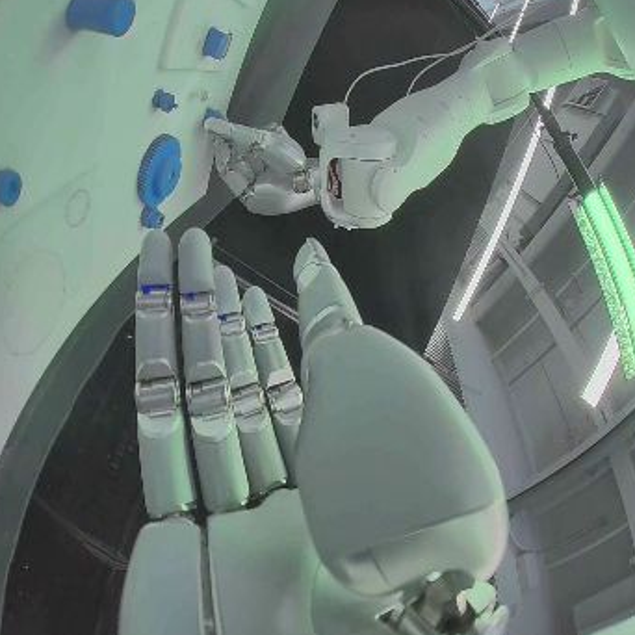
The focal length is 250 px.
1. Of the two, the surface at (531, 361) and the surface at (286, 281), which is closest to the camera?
The surface at (286, 281)
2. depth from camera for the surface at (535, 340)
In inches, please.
Around 84.4 inches
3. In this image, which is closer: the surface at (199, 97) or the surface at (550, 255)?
The surface at (199, 97)
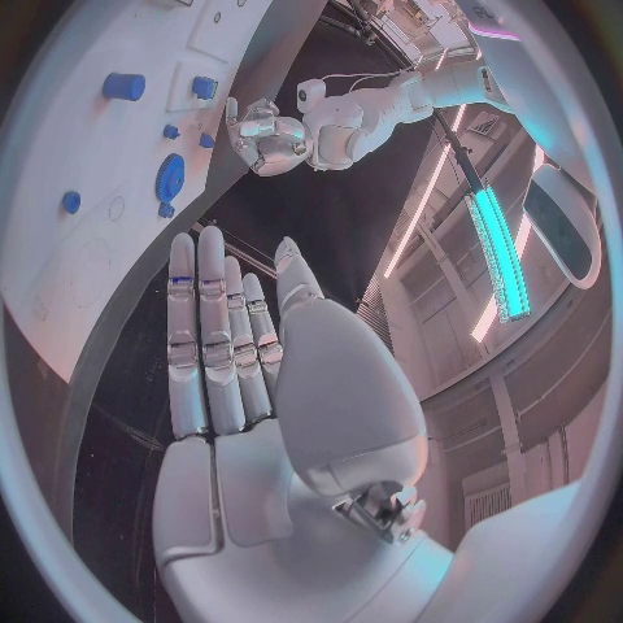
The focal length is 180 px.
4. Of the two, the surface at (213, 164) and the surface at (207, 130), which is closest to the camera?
The surface at (207, 130)
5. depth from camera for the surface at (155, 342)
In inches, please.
Around 24.2 inches
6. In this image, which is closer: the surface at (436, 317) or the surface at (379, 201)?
The surface at (379, 201)
